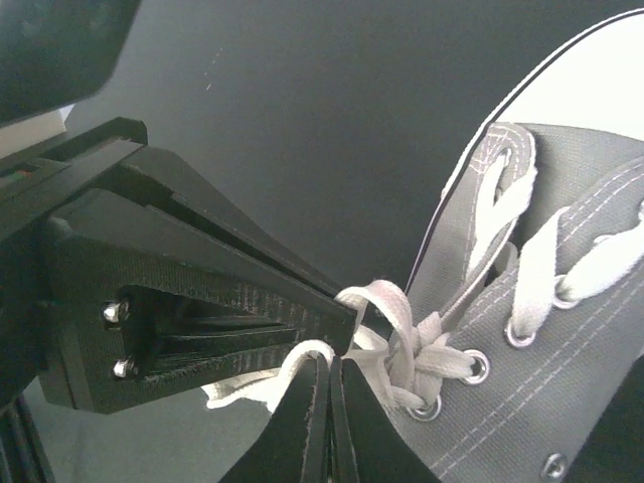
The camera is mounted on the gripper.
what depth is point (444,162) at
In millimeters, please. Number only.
197

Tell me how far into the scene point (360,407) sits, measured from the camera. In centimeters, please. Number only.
6.8

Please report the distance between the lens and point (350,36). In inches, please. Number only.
10.5

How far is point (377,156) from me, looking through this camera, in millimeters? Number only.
221

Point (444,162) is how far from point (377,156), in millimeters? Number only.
39

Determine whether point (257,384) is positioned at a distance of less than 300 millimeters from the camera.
yes

